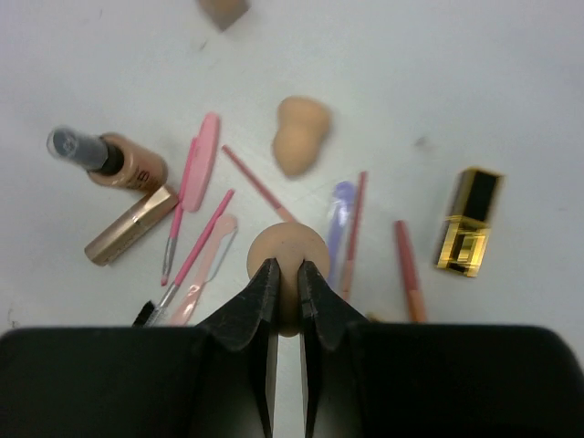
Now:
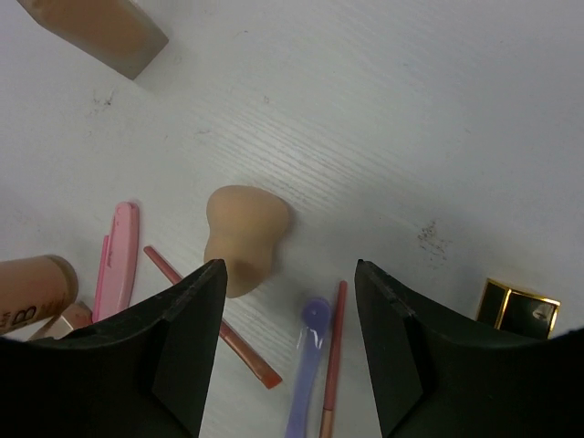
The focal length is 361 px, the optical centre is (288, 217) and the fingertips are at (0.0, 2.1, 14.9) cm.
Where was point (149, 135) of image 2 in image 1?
[230, 70]
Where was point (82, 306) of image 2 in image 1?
[169, 188]
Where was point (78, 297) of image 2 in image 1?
[167, 182]
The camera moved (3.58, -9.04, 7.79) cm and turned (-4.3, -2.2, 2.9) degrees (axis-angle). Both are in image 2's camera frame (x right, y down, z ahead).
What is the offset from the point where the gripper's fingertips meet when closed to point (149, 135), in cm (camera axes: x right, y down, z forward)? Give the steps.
Same point in image 1: (230, 70)
Lens distortion: small
Without the rotation = (230, 70) rotated by (4.3, 2.2, -2.9) degrees = (234, 41)
Parallax in y = 41 − 135 = -94 px
Pixels from centre = 41 − 217 = -176 px
Depth = (focal length × move down − pixels from centre × move ahead) ÷ parallax = (361 × (-9.04) − (-176) × 7.79) ÷ (-94) = (-3263.44 − (-1371.04)) ÷ (-94) = -1892.4 ÷ (-94) = 20.1 cm
Right of the camera = (x − centre x) × depth ÷ focal length = (149 − 288) × 20.1 ÷ 361 = -7.7 cm
Down from the camera = (y − centre y) × depth ÷ focal length = (135 − 217) × 20.1 ÷ 361 = -4.6 cm
From the fingertips = (right, down, depth) − fingertips = (-7.7, -4.6, 20.1) − (0.0, 2.1, 14.9) = (-7.7, -6.7, 5.2) cm
Is that point where the fingertips would close? no
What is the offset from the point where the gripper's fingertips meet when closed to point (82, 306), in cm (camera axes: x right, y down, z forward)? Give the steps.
Same point in image 1: (169, 188)
Lens distortion: small
Without the rotation = (169, 188) rotated by (4.3, 2.2, -2.9) degrees = (181, 167)
Parallax in y = 167 − 306 = -139 px
Pixels from centre = 167 − 217 = -50 px
Depth = (focal length × move down − pixels from centre × move ahead) ÷ parallax = (361 × (-9.04) − (-50) × 7.79) ÷ (-139) = (-3263.44 − (-389.5)) ÷ (-139) = -2873.94 ÷ (-139) = 20.7 cm
Right of the camera = (x − centre x) × depth ÷ focal length = (82 − 288) × 20.7 ÷ 361 = -11.8 cm
Down from the camera = (y − centre y) × depth ÷ focal length = (306 − 217) × 20.7 ÷ 361 = 5.1 cm
From the fingertips = (right, down, depth) − fingertips = (-11.8, 5.1, 20.7) − (0.0, 2.1, 14.9) = (-11.8, 3.0, 5.8) cm
Is that point where the fingertips would close? no
